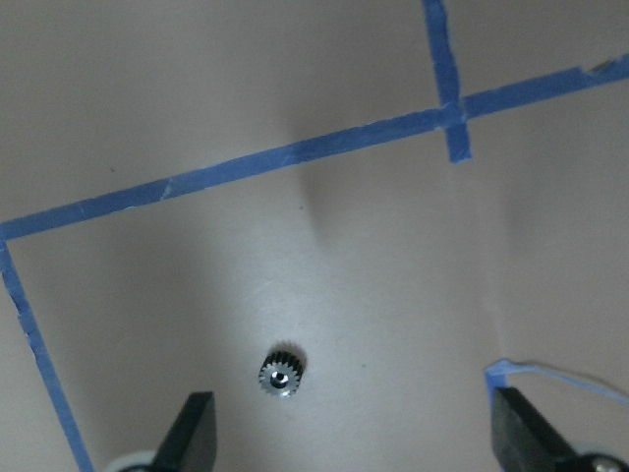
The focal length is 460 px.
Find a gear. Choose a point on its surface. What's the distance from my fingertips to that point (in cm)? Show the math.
Where the fingertips would meet: at (350, 400), depth ≈ 16.0 cm
Gear: at (280, 373), depth ≈ 23.8 cm
Ahead = object depth - fingertip depth = 23.8 - 16.0 = 7.8 cm
Right of the fingertips ≈ -3.0 cm
Down from the fingertips ≈ 1.4 cm
Distance = √(ahead² + right² + down²) = √(7.8² + (-3.0)² + 1.4²) = 8.5 cm
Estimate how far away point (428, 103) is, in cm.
20.4
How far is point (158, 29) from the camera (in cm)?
20.9
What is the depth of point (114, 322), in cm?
24.8
